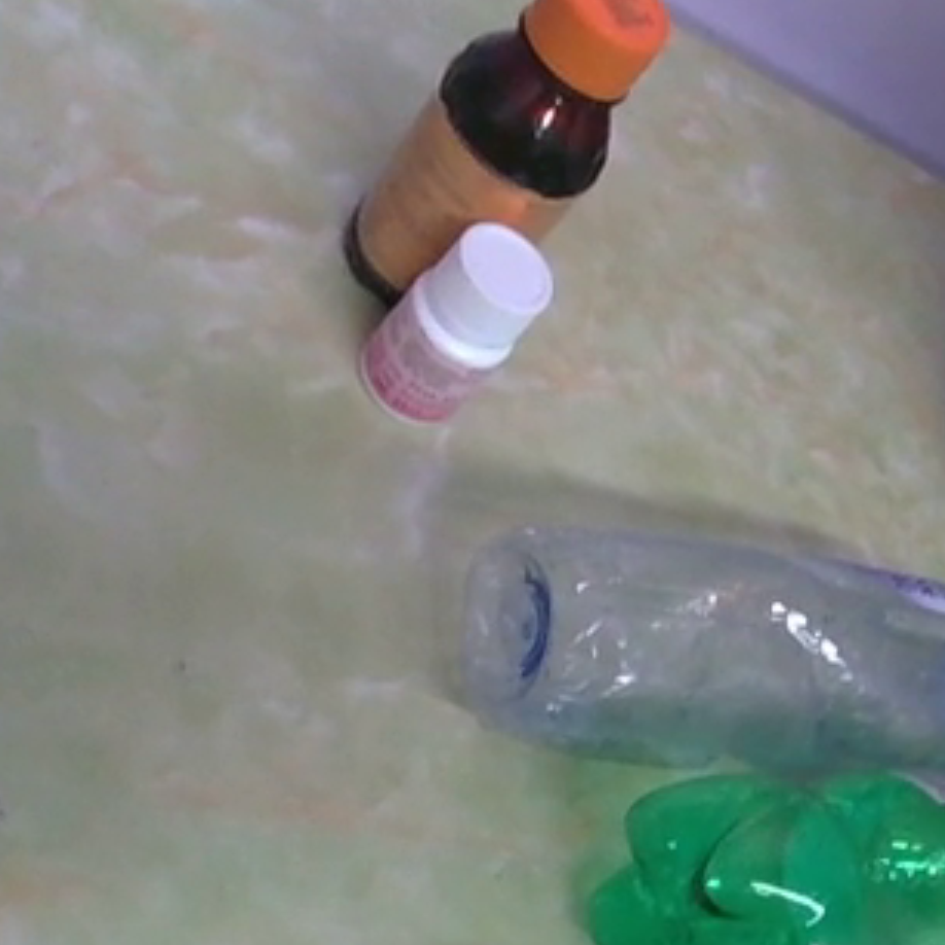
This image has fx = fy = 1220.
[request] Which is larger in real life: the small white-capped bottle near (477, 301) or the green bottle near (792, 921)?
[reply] the green bottle
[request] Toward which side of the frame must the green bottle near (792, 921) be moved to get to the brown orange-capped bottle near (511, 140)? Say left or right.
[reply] left
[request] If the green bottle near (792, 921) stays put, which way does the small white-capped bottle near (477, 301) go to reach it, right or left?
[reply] right
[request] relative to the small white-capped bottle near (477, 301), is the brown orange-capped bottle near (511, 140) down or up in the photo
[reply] up
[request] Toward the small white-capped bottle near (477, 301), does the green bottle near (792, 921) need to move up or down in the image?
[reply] up
